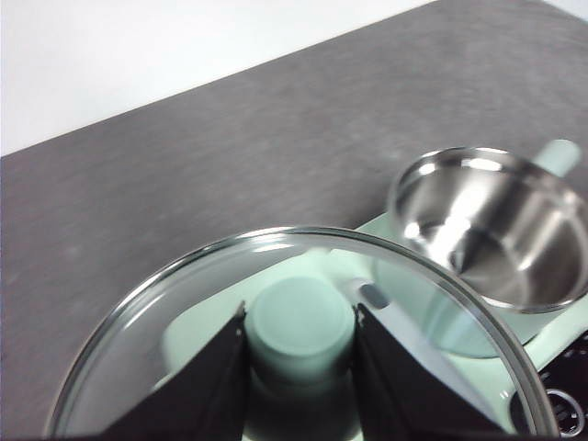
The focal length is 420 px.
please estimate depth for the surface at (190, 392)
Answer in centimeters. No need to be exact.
8 centimeters

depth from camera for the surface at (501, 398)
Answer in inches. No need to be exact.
6 inches

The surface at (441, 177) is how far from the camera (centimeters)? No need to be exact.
36 centimeters

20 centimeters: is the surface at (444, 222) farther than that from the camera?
yes

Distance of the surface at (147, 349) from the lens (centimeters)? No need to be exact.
16 centimeters

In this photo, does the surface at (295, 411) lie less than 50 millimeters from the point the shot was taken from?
no

